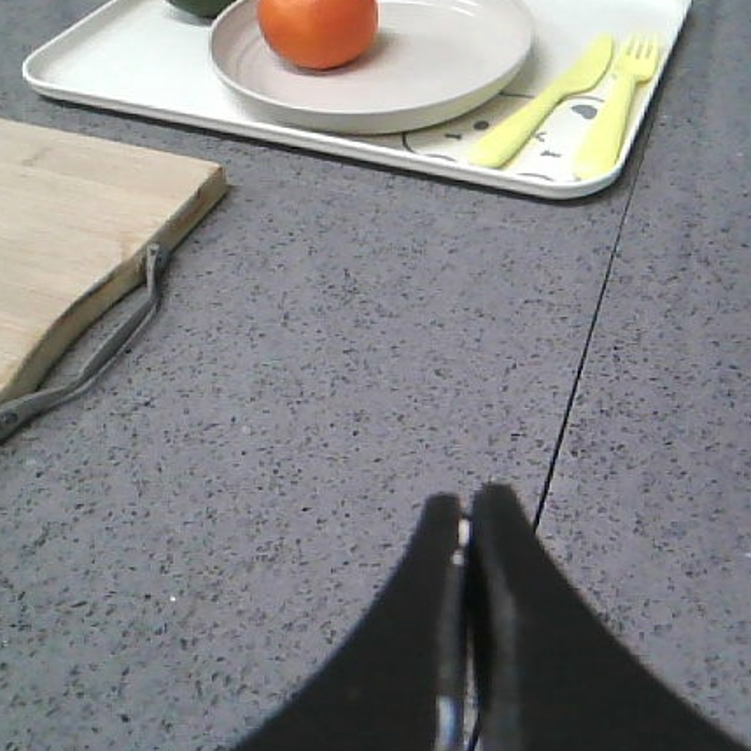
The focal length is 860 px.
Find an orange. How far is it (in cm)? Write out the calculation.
Location: (319, 16)
Endpoints: (258, 14), (377, 14)
Span in the image = 377 - 258 = 119 px
True span ~ 7.0 cm
Depth = focal length * true span / span in the image = 860 * 7.0 / 119 = 50.6 cm
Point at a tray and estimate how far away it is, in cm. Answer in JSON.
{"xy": [132, 58], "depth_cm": 56.3}
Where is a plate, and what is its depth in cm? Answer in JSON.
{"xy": [452, 42], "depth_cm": 57.1}
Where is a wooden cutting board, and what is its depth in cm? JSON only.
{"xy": [35, 221], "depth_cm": 41.8}
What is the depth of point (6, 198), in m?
0.43
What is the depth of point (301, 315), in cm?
38.9
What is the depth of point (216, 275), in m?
0.41
